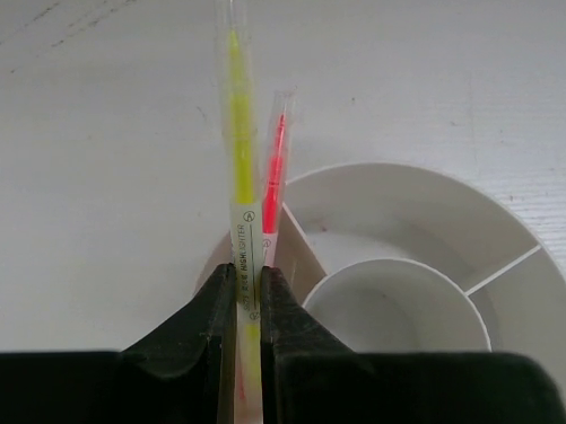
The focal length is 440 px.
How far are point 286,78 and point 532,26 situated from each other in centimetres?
16.5

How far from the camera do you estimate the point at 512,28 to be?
0.976 ft

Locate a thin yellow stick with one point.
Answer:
(235, 120)

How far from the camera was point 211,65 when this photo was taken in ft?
1.01

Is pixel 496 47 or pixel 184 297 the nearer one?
pixel 184 297

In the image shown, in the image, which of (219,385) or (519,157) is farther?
(519,157)

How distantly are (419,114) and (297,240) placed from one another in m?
0.16

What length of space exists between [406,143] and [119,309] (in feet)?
0.67

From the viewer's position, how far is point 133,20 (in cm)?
32.1

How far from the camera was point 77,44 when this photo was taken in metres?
0.32

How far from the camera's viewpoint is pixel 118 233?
0.28m

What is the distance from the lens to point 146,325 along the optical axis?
0.26 meters

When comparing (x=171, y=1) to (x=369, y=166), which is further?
(x=171, y=1)

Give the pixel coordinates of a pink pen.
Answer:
(275, 170)

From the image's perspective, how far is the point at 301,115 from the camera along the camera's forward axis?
291 millimetres

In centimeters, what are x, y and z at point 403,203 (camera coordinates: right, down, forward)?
(5.1, -0.3, 18.8)

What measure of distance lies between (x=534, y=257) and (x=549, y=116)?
0.15 m

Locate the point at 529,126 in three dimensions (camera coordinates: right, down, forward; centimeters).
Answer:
(15.2, -5.3, 27.8)

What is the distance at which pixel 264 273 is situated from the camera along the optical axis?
0.13 meters
